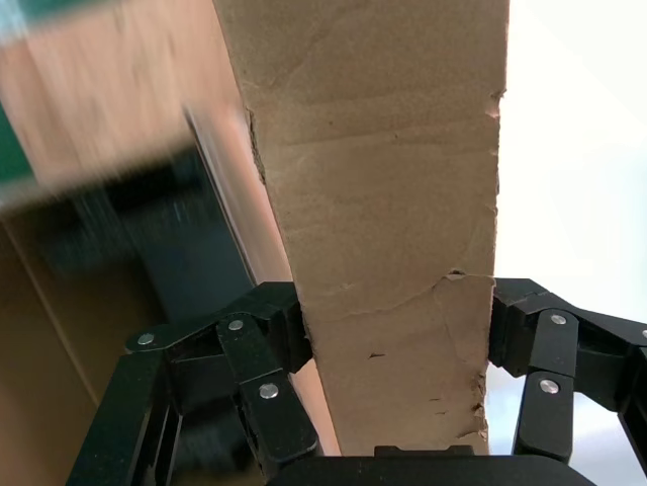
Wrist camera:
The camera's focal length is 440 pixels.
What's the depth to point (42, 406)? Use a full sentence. The image puts point (42, 406) at a depth of 50.3 cm.
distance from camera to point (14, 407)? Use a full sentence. From where the picture was taken, point (14, 407) is about 47.1 cm away.
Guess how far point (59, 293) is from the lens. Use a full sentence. From the viewpoint of this photo, point (59, 293) is 58.9 cm away.
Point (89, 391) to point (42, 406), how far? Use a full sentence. Going straight from point (89, 391) to point (42, 406) covers 7.6 cm.
